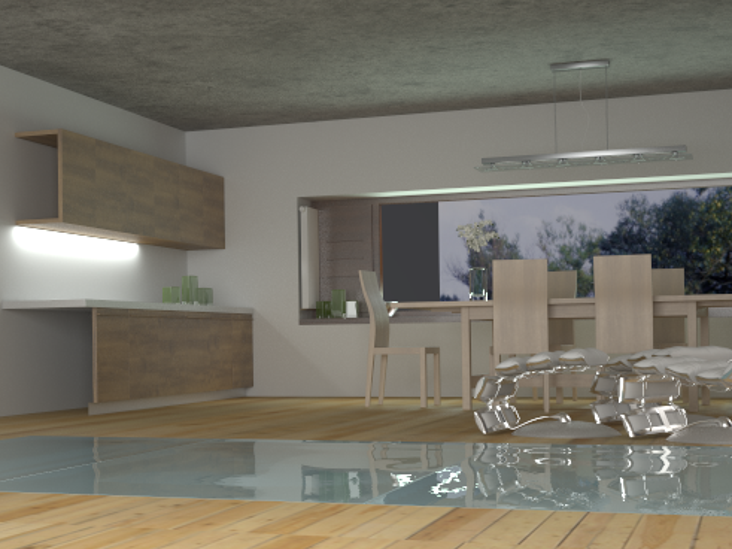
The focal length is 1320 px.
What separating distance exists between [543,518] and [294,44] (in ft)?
18.4

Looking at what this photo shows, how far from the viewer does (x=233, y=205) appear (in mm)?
12056

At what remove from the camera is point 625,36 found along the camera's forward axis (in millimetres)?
8926

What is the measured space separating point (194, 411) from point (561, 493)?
5.51m

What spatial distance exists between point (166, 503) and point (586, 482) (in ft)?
4.83

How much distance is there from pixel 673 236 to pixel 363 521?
8304mm

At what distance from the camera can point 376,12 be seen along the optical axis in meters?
8.02

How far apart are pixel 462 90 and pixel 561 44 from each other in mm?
1624

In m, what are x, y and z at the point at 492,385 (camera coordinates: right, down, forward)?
(0.64, 0.57, 6.83)

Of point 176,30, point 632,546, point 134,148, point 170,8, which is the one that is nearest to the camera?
point 632,546

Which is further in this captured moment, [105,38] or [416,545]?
[105,38]

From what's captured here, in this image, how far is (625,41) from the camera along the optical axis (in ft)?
29.7

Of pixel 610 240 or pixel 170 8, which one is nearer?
pixel 170 8

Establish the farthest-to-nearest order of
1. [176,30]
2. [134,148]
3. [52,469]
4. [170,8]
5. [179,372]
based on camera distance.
[134,148] > [179,372] > [176,30] > [170,8] > [52,469]

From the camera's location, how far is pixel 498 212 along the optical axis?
466 inches

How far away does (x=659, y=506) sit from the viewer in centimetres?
393

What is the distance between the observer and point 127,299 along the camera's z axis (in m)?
10.9

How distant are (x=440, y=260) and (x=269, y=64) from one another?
3.20m

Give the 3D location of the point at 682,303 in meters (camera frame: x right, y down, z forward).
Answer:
(2.05, 0.20, 8.91)

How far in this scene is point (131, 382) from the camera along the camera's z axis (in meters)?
9.49

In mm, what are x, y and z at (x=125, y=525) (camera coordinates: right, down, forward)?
(-647, 680, 3508)

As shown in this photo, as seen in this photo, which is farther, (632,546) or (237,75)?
(237,75)

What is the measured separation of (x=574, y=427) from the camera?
6.70 m
